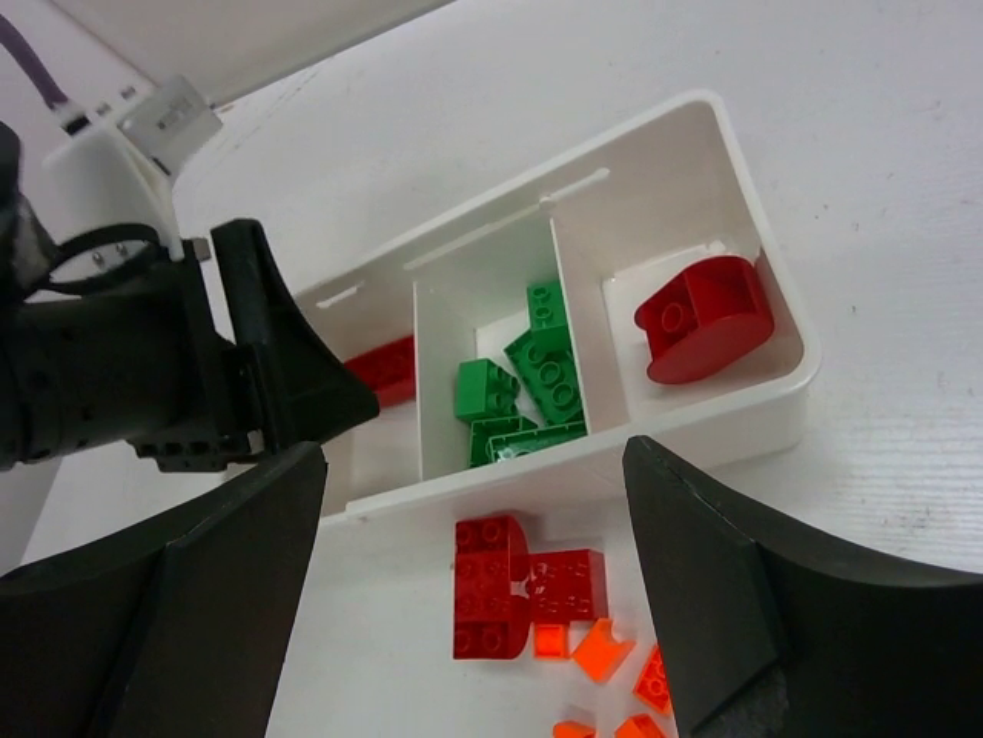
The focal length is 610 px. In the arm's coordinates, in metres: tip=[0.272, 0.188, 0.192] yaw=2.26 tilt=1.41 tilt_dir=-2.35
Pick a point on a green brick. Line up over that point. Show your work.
Green brick: at (486, 388)
Spot straight below the gripper: (681, 566)
Gap right in the image ≈ -0.075 m
Gap up in the image ≈ 0.093 m
Image right, in the arm's axes = (cos(yaw), sin(yaw)) = (cos(2.26), sin(2.26)) = (-0.636, 0.772)
Image up, in the arm's axes = (-sin(yaw), cos(yaw)) = (-0.772, -0.636)
Move = gap right × image right + gap up × image up = -0.075 × (-0.636, 0.772) + 0.093 × (-0.772, -0.636) = (-0.024, -0.117) m
Target = tip + move = (0.272, 0.188) + (-0.024, -0.117) = (0.248, 0.071) m
Distance to move = √((-0.024)² + (-0.117)²) = 0.119 m
Already lined up (within 0.02 m)? 0.119 ≥ 0.02, so no
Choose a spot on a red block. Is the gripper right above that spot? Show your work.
Red block: at (708, 319)
Spot straight below the gripper: (681, 566)
Gap right in the image ≈ 0.043 m
Gap up in the image ≈ 0.087 m
Image right, in the arm's axes = (cos(yaw), sin(yaw)) = (cos(2.26), sin(2.26)) = (-0.636, 0.772)
Image up, in the arm's axes = (-sin(yaw), cos(yaw)) = (-0.772, -0.636)
Move = gap right × image right + gap up × image up = 0.043 × (-0.636, 0.772) + 0.087 × (-0.772, -0.636) = (-0.095, -0.022) m
Target = tip + move = (0.272, 0.188) + (-0.095, -0.022) = (0.177, 0.166) m
Distance to move = √((-0.095)² + (-0.022)²) = 0.098 m
Lined up (within 0.02 m)? 0.098 ≥ 0.02, so no
